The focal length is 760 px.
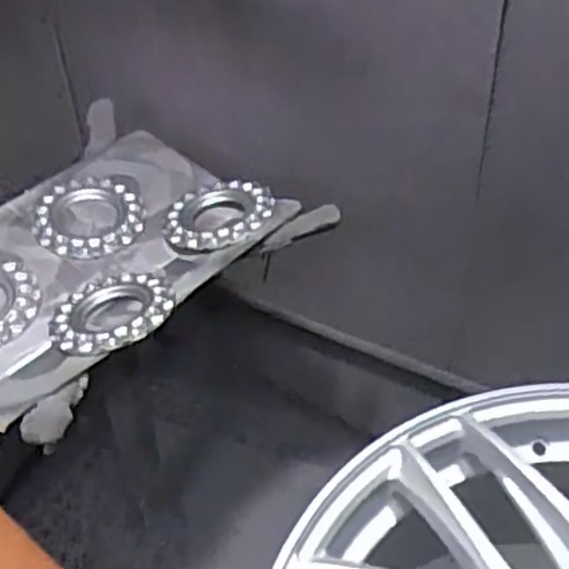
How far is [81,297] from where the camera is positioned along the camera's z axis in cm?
102.0

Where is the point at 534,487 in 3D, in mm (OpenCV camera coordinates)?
(165, 134, 495)

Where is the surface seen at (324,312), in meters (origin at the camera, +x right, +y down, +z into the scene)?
(0.078, 0.055, 1.492)

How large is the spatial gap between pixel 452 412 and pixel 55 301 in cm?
65.3

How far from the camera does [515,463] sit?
50.4 centimetres

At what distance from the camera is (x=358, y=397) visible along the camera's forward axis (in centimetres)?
156.7

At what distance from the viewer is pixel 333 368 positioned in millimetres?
1559

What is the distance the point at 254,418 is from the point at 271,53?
2.836ft

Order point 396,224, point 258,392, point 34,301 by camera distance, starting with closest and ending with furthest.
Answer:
1. point 34,301
2. point 396,224
3. point 258,392

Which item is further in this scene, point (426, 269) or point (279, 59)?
point (426, 269)

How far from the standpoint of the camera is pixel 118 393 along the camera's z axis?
143.6 centimetres

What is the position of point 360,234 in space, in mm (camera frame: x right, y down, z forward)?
(132, -87, 1331)

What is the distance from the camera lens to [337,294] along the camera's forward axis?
144.9cm

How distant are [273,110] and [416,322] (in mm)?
487

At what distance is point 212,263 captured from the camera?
1.035 meters

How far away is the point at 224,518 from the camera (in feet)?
5.234

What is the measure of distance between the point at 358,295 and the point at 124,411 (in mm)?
503

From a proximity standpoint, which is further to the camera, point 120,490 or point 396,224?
point 120,490

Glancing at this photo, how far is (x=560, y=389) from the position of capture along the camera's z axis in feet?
1.841

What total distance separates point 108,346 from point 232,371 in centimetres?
73.8

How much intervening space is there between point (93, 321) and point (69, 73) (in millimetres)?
645

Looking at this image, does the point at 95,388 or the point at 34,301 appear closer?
the point at 34,301

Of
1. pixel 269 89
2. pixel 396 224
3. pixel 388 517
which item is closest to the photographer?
pixel 388 517
